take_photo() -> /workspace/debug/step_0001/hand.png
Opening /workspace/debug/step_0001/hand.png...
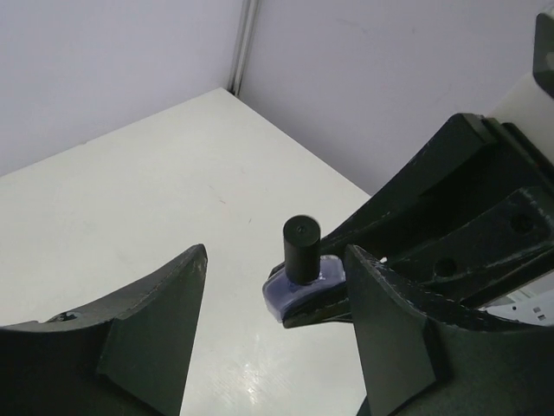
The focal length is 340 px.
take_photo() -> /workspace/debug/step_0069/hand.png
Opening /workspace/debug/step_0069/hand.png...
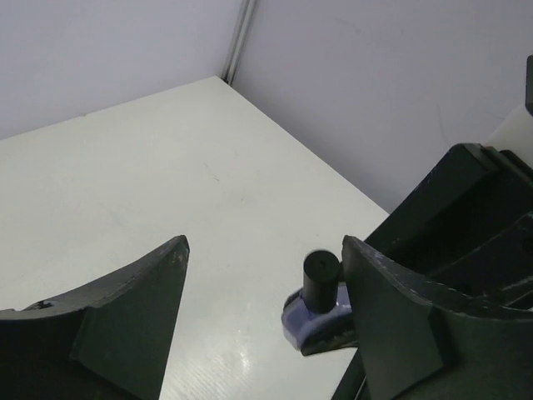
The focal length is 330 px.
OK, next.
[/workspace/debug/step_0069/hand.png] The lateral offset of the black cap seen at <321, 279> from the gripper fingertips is 23 mm right.
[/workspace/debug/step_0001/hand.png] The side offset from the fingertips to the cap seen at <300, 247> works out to 10 mm right.
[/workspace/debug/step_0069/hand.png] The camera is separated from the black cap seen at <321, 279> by 130 mm.
